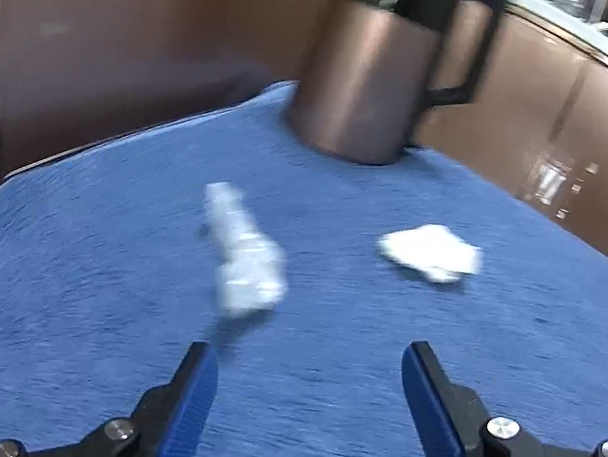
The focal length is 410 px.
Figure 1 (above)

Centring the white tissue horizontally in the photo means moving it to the left.
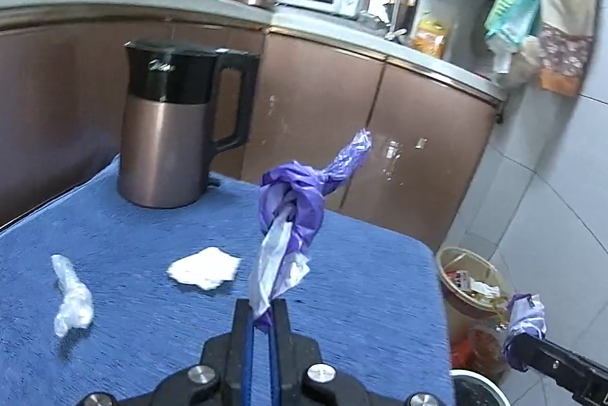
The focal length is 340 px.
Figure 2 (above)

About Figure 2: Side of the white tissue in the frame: left.
